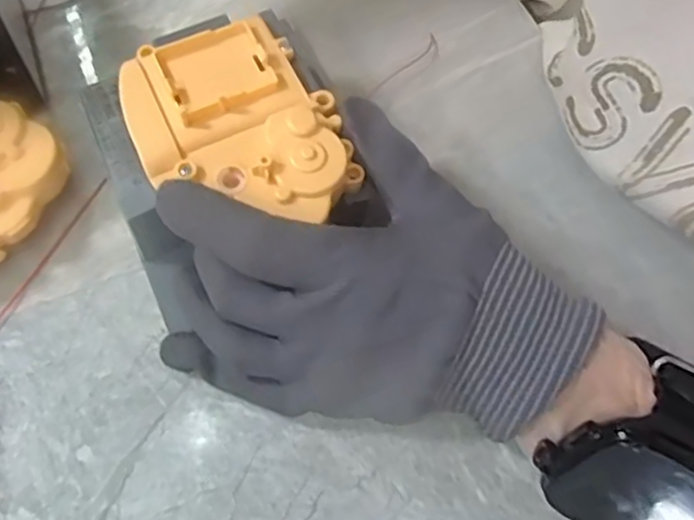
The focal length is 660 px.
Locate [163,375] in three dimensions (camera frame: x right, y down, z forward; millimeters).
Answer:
(-74, 46, 262)

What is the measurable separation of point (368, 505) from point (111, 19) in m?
0.26

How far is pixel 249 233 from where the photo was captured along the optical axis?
21.2 centimetres

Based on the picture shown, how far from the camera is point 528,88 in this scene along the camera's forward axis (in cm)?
33.1

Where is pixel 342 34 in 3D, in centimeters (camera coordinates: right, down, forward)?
(-0.3, -11.6, 33.1)

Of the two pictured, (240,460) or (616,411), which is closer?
(616,411)

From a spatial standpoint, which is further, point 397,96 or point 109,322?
point 397,96

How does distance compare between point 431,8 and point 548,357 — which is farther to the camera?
point 431,8

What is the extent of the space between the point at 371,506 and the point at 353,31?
0.22 metres

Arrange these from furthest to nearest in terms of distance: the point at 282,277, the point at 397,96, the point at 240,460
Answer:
the point at 397,96, the point at 240,460, the point at 282,277

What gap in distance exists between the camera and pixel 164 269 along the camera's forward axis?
0.27 meters

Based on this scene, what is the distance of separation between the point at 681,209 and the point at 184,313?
193mm

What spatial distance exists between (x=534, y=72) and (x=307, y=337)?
194mm

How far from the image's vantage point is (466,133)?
0.32m

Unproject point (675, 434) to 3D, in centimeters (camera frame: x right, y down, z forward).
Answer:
(9.4, 5.0, 21.5)

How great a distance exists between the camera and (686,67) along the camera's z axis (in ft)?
0.83

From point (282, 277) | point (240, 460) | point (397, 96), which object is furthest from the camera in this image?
point (397, 96)

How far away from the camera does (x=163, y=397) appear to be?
259 millimetres

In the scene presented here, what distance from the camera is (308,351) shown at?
228 millimetres

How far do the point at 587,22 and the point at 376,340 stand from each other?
155 mm

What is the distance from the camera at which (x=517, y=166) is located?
0.32 metres

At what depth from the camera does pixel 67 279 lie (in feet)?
0.89

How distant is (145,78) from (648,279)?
0.739ft
